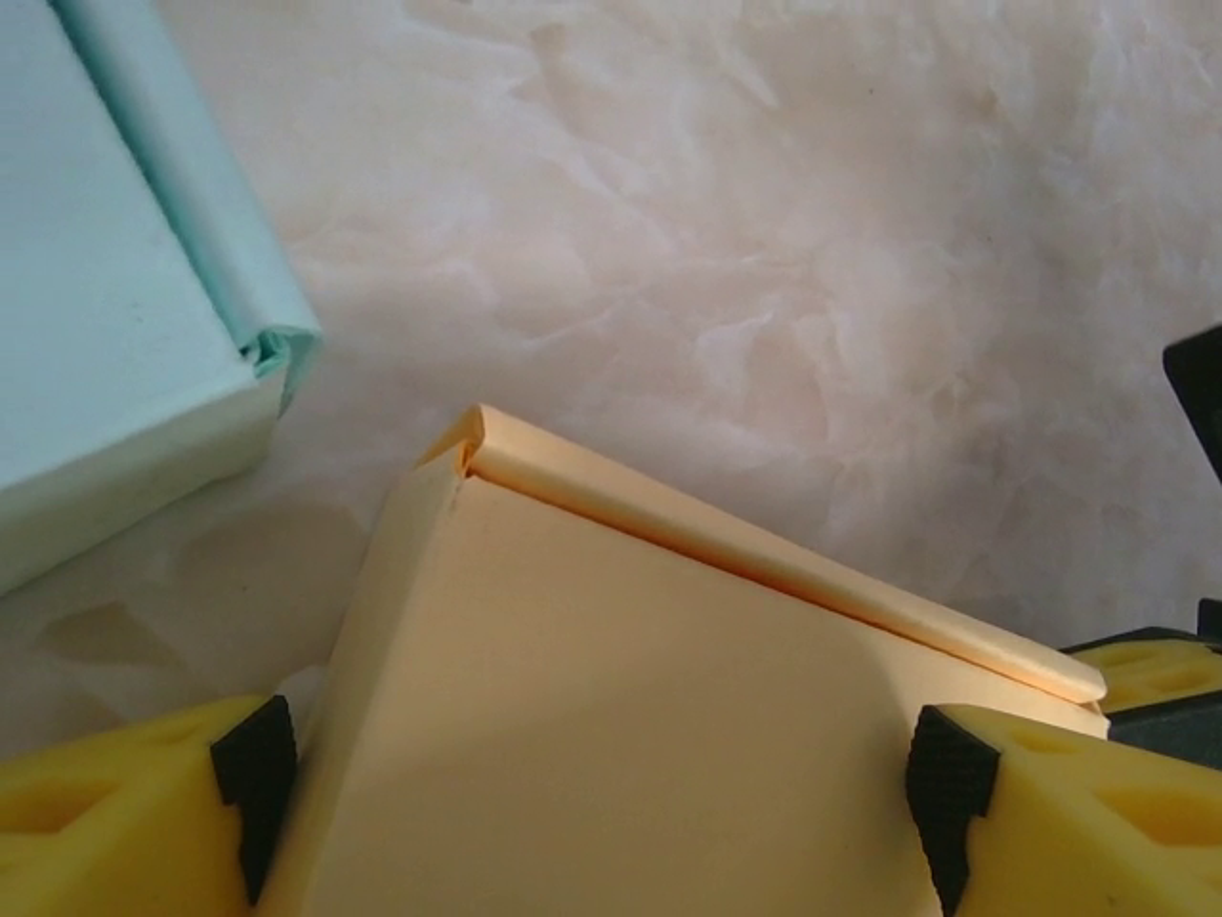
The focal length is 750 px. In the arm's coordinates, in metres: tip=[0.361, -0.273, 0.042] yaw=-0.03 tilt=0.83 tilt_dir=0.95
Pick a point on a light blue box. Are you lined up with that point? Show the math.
Light blue box: pixel (115, 325)
Going straight down, the gripper lands at: (604, 739)
Error right in the picture ≈ -0.056 m
Error up in the picture ≈ 0.038 m
Picture right, in the arm's axes = (cos(yaw), sin(yaw)) = (cos(-0.03), sin(-0.03)) = (1.000, -0.030)
Picture up, in the arm's axes = (-sin(yaw), cos(yaw)) = (0.030, 1.000)
Move = error right · picture right + error up · picture up = -0.056 · (1.000, -0.030) + 0.038 · (0.030, 1.000) = (-0.055, 0.040) m
Goal = tip + move = (0.361, -0.273) + (-0.055, 0.040) = (0.306, -0.233) m
Length of the move = √((-0.055)² + 0.040²) = 0.068 m
Lined up (within 0.02 m)? 0.068 ≥ 0.02, so no
